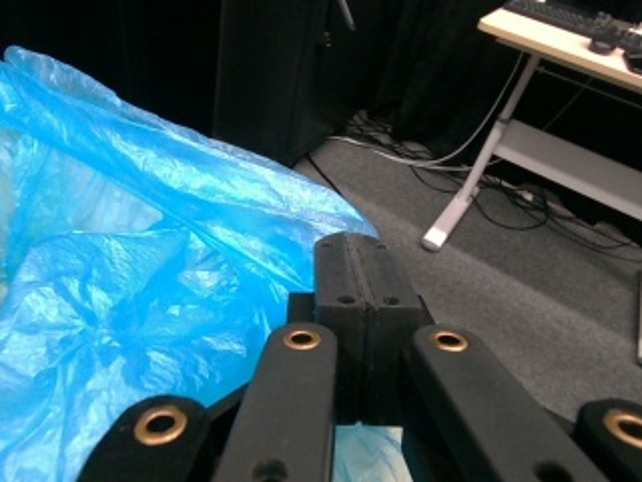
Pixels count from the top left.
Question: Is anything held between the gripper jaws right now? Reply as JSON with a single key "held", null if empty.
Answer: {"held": null}

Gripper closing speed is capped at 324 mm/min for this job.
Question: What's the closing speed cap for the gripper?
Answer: 324 mm/min

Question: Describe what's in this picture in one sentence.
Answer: A closed black gripper is in front of a crinkled blue plastic bag, with a grey carpeted floor, loose cables and a desk with a light metal leg in the background.

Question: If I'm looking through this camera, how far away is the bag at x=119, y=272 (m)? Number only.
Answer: 0.15

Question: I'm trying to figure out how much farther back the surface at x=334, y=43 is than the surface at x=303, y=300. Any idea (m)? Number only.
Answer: 1.37

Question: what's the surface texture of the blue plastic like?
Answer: crinkled and shiny

